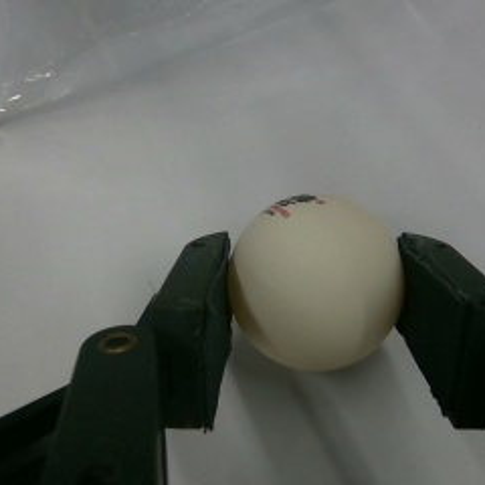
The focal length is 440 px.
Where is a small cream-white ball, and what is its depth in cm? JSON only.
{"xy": [316, 279], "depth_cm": 7.1}
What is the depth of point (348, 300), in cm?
7.1
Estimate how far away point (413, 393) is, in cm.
11.2
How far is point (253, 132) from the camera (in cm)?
14.2
